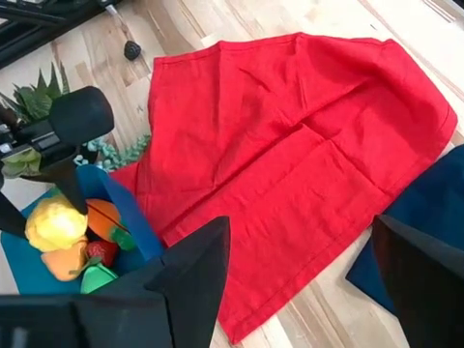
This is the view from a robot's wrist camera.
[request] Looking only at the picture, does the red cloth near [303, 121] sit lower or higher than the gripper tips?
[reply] higher
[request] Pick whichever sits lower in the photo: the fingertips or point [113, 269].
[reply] point [113, 269]
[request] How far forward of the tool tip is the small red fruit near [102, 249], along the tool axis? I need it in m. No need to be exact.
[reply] approximately 0.20 meters
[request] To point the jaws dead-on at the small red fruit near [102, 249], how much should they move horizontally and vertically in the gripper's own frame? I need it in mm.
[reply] left by 205 millimeters and down by 146 millimeters
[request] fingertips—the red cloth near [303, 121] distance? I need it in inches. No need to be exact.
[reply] approximately 11 inches
